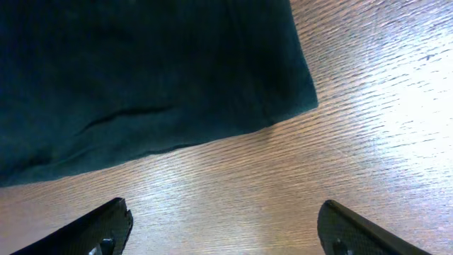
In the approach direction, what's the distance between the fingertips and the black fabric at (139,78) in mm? 47 mm.
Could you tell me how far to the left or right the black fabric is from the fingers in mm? Left by 45 mm.
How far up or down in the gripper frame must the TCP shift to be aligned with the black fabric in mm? Up by 45 mm.
